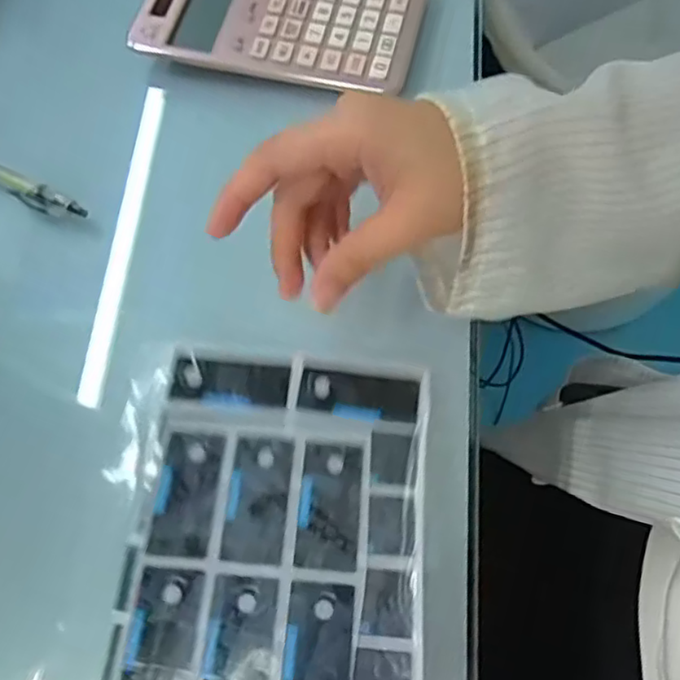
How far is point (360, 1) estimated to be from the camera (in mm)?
430

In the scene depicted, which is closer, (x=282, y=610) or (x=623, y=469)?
(x=282, y=610)

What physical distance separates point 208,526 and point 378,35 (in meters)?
0.316

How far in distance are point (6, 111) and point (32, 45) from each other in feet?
0.187

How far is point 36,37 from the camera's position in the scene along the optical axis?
20.25 inches

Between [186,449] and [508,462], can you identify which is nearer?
[186,449]

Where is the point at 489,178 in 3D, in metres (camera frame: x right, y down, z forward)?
(0.062, -0.067, 0.276)

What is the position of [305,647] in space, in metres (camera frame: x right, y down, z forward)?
(-0.014, 0.127, 0.261)

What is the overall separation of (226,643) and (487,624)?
243mm

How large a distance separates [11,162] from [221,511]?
0.413 metres

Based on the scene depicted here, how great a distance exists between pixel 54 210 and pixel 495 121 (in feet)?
0.850

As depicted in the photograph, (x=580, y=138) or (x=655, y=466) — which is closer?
(x=580, y=138)

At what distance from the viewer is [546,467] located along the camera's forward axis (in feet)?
1.429

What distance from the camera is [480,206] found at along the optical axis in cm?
28.0

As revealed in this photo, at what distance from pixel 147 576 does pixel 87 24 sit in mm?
433

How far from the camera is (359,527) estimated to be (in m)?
0.287

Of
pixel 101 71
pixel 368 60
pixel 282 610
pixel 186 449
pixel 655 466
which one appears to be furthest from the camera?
pixel 101 71

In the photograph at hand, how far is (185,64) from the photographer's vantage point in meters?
0.424

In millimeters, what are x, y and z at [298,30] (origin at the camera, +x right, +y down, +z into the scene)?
(-26, -195, 421)

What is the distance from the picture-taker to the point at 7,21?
0.507 meters

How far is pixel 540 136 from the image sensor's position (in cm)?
27.6

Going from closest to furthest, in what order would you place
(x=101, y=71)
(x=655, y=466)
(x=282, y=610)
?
(x=282, y=610) < (x=655, y=466) < (x=101, y=71)

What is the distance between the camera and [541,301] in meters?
0.328
